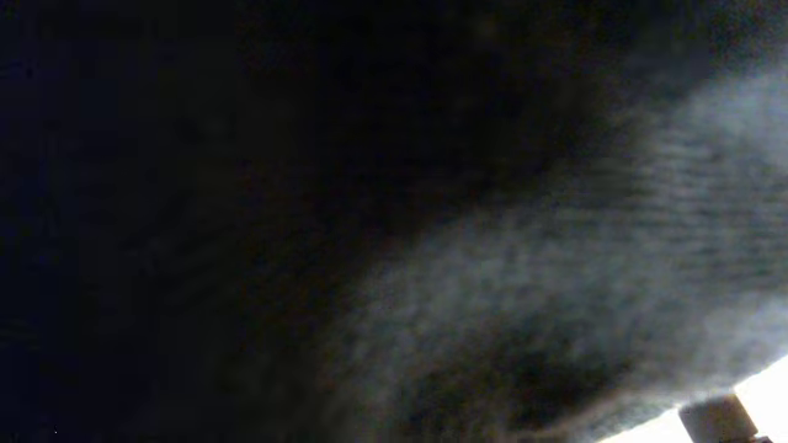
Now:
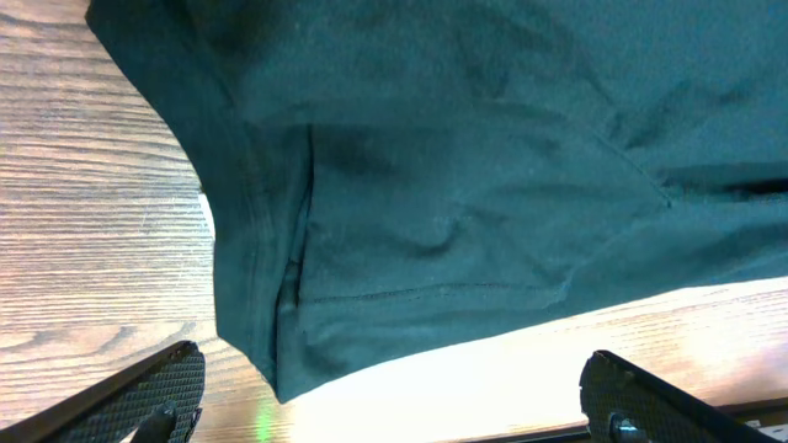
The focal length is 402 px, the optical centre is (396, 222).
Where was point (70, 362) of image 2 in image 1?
out of view
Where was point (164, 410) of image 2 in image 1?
on the gripper
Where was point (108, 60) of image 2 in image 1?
out of view
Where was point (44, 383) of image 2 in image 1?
out of view
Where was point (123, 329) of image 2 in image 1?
out of view
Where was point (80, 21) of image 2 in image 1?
out of view
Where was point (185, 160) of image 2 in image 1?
out of view
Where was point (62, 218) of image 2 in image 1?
out of view
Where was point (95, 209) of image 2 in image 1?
out of view
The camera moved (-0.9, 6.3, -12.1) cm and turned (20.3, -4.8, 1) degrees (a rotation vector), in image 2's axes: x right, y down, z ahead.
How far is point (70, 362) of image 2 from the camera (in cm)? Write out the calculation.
Same point in image 1: out of view, so can't triangulate
Estimated depth: about 22.3 cm
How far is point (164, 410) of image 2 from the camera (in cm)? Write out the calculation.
Same point in image 1: it moves with the camera, so can't triangulate
Estimated depth: about 8.0 cm
